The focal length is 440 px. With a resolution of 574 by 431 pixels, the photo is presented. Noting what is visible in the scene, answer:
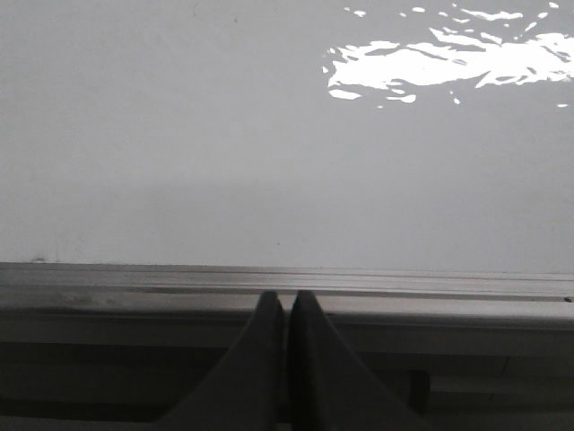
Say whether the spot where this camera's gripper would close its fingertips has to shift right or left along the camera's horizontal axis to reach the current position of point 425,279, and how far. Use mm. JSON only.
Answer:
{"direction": "right", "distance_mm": 57}

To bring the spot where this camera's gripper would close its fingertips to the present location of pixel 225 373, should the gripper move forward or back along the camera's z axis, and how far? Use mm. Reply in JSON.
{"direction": "back", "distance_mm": 41}

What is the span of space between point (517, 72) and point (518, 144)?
0.03 meters

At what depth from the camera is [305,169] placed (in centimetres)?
19.3

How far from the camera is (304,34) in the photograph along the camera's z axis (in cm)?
20.2

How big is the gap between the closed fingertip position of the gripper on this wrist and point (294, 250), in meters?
0.07

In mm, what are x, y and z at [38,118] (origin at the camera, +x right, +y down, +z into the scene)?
(-113, -36, 203)

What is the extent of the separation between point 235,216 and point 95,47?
104 millimetres

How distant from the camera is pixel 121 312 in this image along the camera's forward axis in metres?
0.17

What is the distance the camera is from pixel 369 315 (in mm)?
175

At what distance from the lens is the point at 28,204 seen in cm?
19.7

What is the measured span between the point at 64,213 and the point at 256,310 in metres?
0.13

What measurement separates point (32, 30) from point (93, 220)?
96 millimetres

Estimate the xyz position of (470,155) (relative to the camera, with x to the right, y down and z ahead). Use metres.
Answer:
(0.078, -0.018, 0.189)

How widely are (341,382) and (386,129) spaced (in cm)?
13.8

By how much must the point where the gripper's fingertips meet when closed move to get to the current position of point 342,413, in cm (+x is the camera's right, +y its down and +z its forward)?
(0.8, -0.2, -5.1)

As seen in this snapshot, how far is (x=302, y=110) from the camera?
0.646ft

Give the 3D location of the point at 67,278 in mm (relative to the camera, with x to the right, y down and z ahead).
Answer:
(-90, 33, 183)

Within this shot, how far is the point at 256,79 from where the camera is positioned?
0.20 m

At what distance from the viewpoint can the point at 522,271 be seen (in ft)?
0.60

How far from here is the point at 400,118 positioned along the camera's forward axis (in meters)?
0.19

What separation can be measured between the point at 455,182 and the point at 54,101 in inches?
7.17
